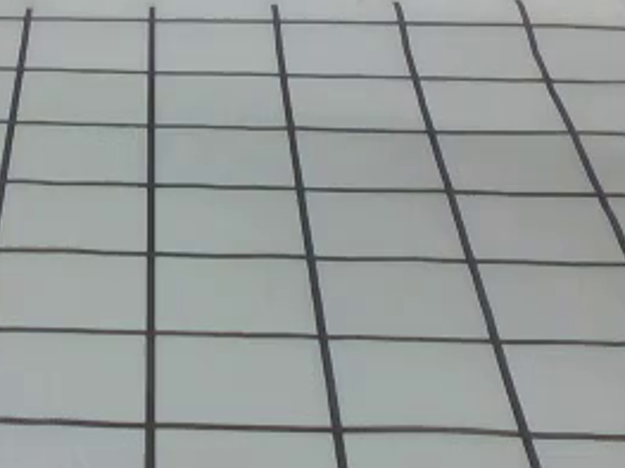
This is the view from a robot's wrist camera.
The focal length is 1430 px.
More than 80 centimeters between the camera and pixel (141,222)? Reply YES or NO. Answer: NO
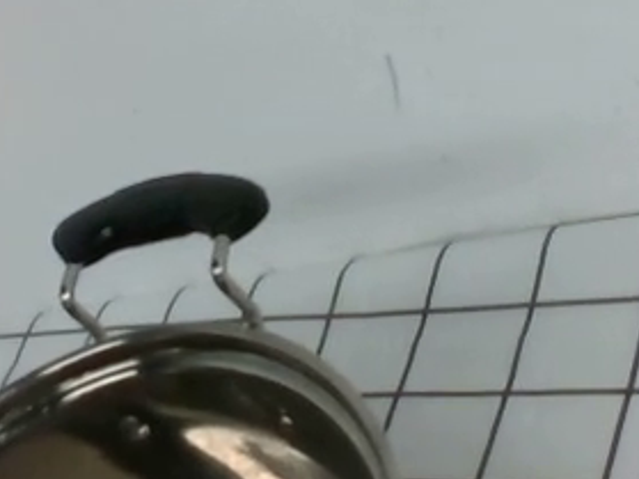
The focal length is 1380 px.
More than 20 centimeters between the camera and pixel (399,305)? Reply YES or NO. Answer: YES
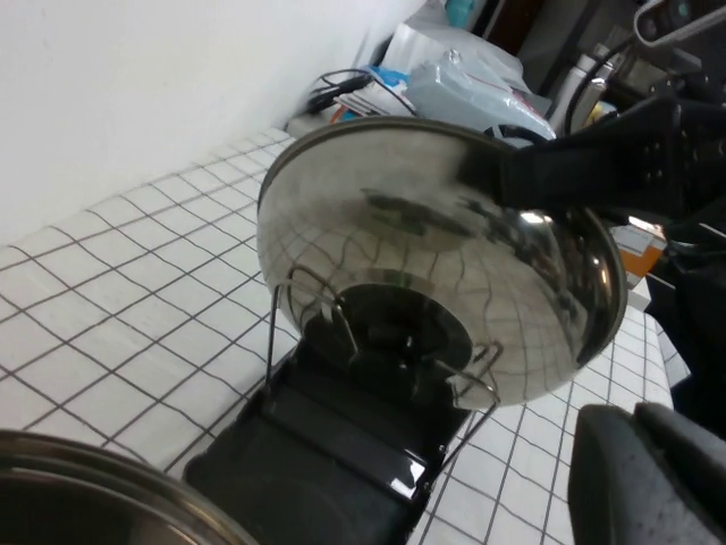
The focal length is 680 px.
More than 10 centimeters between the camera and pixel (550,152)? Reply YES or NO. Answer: YES
